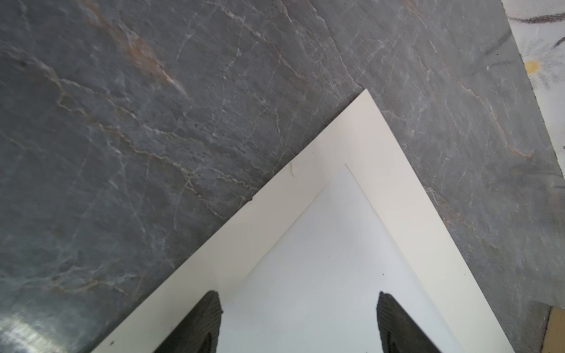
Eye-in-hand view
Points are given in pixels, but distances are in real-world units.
Query: I want to know how far pixel (x=205, y=80) is from pixel (x=524, y=173). Round it. Don't use digits.
Result: fifteen inches
Query: For this image, determine the depth of pixel (x=112, y=294). Round it. Don't use digits.
Result: four inches
Query: Tell me the distance from the viewpoint to pixel (x=524, y=173). Round it. Don't use digits.
Result: ten inches
Query: Estimate how far from the lens pixel (x=65, y=277) is. Round it. Don't use digits.
Result: four inches
Query: what is distance of pixel (x=268, y=85) to the camera
Round it. Don't use digits.
Result: five inches
Query: From the camera, how far is pixel (x=211, y=311)? Round it. Don't use digits.
Result: four inches
Query: Are the camera and pixel (x=205, y=80) more than 6 inches apart?
Result: no
